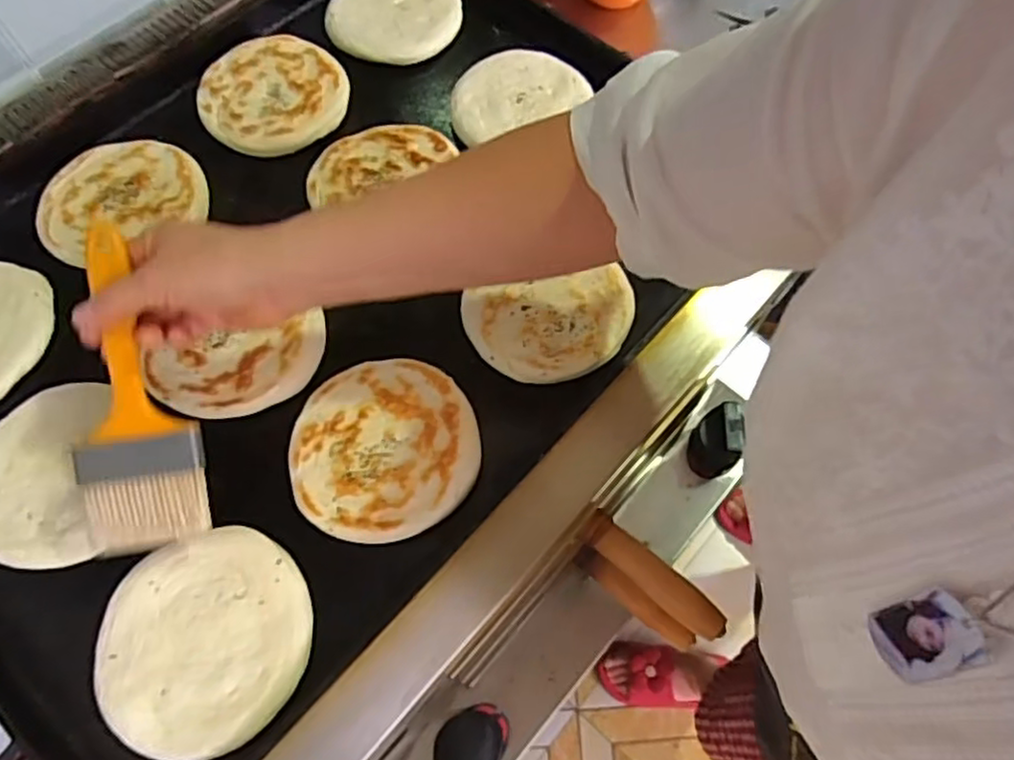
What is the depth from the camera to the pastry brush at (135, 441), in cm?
40.4
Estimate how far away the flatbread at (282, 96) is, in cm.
60.5
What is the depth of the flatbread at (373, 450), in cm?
47.2
